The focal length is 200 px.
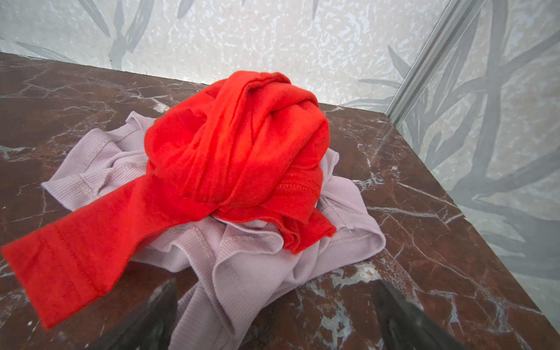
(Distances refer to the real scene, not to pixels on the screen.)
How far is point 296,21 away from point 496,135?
361 millimetres

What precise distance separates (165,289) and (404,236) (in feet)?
0.80

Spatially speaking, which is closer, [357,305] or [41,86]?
[357,305]

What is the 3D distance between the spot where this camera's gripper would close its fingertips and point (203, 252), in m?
0.05

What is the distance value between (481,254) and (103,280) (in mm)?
359

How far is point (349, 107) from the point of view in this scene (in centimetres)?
46.5

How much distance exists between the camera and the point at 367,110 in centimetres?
43.4

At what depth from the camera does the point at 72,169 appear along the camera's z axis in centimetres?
19.1

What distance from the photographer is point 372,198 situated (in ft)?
0.84

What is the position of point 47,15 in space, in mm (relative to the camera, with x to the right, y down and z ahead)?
(-386, -259, 337)

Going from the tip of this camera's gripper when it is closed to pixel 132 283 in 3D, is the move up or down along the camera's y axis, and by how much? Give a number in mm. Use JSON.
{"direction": "down", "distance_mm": 26}

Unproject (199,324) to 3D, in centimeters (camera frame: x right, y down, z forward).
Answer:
(-4.1, 7.7, 11.0)

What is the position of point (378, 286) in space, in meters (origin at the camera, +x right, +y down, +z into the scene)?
(0.048, 0.047, 0.089)

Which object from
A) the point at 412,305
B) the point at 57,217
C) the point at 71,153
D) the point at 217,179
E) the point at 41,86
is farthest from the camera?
the point at 41,86

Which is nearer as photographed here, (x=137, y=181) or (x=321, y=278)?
(x=137, y=181)

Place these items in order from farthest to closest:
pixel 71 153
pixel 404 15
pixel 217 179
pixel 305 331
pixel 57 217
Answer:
pixel 404 15 → pixel 71 153 → pixel 57 217 → pixel 305 331 → pixel 217 179

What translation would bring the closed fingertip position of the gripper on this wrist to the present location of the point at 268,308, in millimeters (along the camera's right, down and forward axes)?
(-2, 47, 60)

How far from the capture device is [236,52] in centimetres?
38.6

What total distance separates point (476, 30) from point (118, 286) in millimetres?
571

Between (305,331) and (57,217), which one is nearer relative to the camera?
(305,331)

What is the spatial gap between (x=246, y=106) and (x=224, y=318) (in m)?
0.13

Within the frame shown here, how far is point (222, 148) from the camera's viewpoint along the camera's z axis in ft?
0.42

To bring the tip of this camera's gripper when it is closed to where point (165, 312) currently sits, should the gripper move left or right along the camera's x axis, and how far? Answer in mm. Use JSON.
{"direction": "left", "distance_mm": 44}

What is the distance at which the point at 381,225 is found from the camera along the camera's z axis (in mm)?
230

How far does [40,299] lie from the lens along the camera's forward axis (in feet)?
0.33

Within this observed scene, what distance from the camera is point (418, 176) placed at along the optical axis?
30.7 centimetres

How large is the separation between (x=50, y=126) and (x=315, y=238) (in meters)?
0.34
